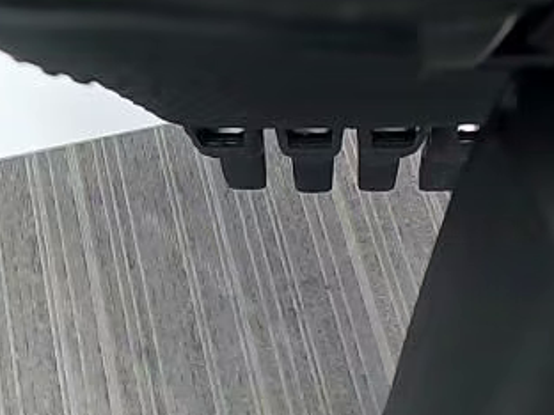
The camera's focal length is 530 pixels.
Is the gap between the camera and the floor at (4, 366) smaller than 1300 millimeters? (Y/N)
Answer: Y
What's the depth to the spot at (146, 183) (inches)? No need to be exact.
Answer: 29
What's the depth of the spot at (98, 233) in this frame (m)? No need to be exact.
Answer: 0.70
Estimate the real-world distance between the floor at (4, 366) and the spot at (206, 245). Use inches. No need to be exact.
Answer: 11
